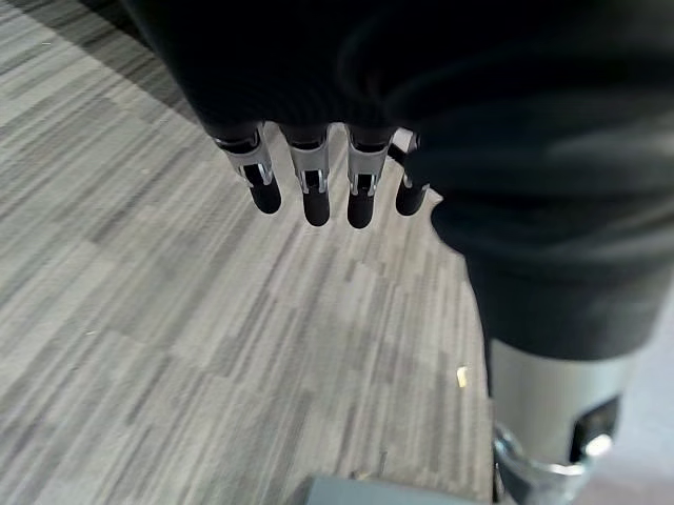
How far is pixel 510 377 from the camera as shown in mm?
66

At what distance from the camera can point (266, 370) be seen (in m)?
0.64

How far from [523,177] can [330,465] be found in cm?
72.0

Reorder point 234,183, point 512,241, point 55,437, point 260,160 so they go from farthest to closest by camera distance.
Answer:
1. point 234,183
2. point 55,437
3. point 260,160
4. point 512,241

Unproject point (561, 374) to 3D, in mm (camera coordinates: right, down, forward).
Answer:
(39, 18, 59)

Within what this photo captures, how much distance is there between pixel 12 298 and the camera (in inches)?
19.41

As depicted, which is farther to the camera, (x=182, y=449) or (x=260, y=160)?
(x=182, y=449)

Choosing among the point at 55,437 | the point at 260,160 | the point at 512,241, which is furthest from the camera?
the point at 55,437

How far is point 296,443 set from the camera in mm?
627

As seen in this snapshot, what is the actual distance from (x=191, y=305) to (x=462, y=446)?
745 millimetres

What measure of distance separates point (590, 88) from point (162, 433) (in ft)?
2.12

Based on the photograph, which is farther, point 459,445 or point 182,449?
point 459,445

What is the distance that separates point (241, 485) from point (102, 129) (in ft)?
2.33

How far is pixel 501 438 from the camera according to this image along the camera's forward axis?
7.9cm

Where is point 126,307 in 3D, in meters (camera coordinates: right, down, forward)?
(-0.369, 0.061, 0.562)

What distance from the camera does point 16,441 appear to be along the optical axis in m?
0.44

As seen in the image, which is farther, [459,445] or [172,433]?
[459,445]

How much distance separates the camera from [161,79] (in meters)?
0.75

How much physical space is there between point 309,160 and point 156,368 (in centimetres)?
54.8

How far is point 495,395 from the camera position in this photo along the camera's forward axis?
7.6cm

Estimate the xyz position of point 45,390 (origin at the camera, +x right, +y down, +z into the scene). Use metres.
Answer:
(-0.433, 0.174, 0.478)

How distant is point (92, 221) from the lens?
57.9 centimetres

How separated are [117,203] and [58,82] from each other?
0.910ft
